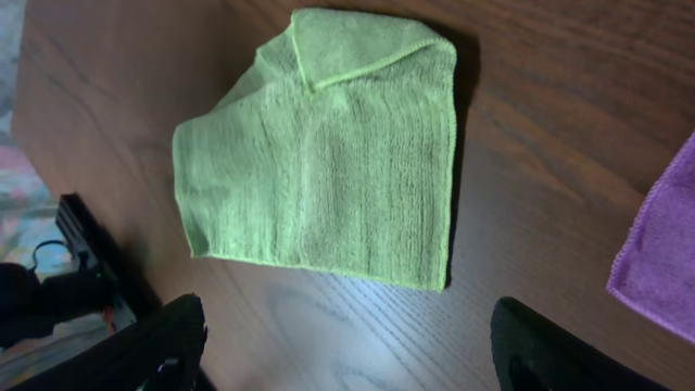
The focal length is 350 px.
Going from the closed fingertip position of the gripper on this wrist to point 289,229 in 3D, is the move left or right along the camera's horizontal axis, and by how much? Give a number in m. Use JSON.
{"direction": "left", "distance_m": 0.051}

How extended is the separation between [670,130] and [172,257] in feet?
1.576

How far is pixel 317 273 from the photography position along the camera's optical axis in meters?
0.317

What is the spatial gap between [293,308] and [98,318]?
324 millimetres

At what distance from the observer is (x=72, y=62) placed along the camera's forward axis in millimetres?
559

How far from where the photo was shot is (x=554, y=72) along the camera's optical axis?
0.689 feet

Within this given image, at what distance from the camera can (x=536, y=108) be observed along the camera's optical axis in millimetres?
216

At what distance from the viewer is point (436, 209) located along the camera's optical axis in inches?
9.93

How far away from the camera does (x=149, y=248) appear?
0.469 meters

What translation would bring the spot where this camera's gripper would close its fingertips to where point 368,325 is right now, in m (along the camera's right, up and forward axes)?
(0.020, -0.074, 0.197)

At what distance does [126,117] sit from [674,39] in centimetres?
55.7

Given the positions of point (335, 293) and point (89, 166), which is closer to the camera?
point (335, 293)

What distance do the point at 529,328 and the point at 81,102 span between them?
2.225 feet

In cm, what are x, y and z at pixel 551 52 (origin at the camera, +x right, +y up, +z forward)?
(12.5, 8.5, 21.1)

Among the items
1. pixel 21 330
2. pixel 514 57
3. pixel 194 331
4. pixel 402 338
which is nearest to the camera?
pixel 194 331

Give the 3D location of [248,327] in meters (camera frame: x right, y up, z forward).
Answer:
(-0.102, -0.142, 0.373)

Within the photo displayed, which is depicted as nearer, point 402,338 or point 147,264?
point 402,338

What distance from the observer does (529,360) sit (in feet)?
0.242

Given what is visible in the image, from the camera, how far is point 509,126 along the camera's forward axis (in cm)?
22.5

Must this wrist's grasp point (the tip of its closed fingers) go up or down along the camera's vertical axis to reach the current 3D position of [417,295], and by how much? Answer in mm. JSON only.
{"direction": "down", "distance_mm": 42}

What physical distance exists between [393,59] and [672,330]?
0.737 feet

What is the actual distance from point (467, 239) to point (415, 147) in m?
0.075

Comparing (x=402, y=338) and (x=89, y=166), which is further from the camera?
(x=89, y=166)

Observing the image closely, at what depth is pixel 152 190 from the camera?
455 millimetres

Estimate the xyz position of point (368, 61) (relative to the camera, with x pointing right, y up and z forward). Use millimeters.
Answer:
(18, 96, 254)

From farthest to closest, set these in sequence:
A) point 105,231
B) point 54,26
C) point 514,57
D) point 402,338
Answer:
point 54,26 → point 105,231 → point 402,338 → point 514,57

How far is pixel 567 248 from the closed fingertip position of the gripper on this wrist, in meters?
0.179
